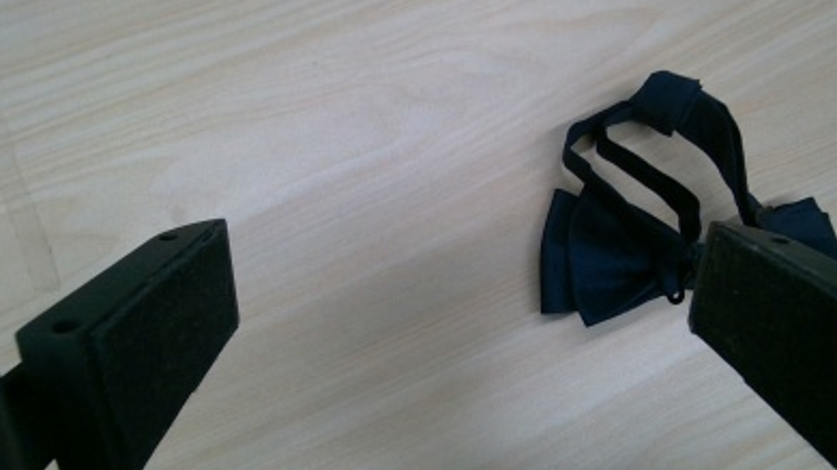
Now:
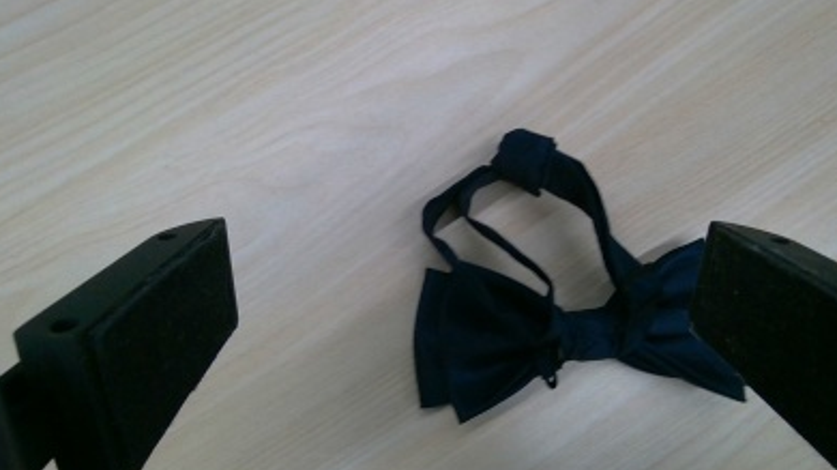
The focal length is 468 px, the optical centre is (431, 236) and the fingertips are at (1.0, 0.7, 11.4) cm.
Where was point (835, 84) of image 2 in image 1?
out of view
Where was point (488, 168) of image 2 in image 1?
[629, 103]
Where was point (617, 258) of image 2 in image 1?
[748, 196]
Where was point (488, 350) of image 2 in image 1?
[614, 267]
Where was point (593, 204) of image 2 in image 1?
[731, 146]
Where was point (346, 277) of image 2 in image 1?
[478, 188]
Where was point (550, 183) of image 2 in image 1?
[688, 124]
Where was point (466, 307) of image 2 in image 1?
[596, 227]
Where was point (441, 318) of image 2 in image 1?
[568, 235]
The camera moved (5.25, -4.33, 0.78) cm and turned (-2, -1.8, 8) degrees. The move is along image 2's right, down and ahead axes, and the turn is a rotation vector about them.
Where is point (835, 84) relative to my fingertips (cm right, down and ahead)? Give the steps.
In image 1: out of view, so can't triangulate
Depth ≈ 18.4 cm
Right of the camera ≈ 16.1 cm
Down from the camera ≈ -6.0 cm
From the fingertips = (right, down, depth) - fingertips = (16.1, -6.0, 18.4) - (1.0, 0.7, 11.4) = (15.1, -6.7, 7.0) cm
Between the fingers? no
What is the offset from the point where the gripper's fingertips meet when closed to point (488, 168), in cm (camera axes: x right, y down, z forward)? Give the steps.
In image 1: (629, 103)
Lens distortion: small
Without the rotation = (629, 103) rotated by (2, 1.8, -8) degrees = (627, 55)
Disparity in x = 627 - 488 = 139 px
Pixels from centre = 627 - 431 = 196 px
Depth = (focal length × move right - pixels from centre × move ahead) / disparity = (468 × 5.25 - 196 × 0.78) / 139 = (2457 - 152.88) / 139 = 2304.12 / 139 = 16.6 cm
Right of the camera = (x - centre x) × depth / focal length = (488 - 431) × 16.6 / 468 = 2.0 cm
Down from the camera = (y - centre y) × depth / focal length = (168 - 236) × 16.6 / 468 = -2.4 cm
From the fingertips = (right, down, depth) - fingertips = (2.0, -2.4, 16.6) - (1.0, 0.7, 11.4) = (1.0, -3.1, 5.2) cm
Between the fingers? no
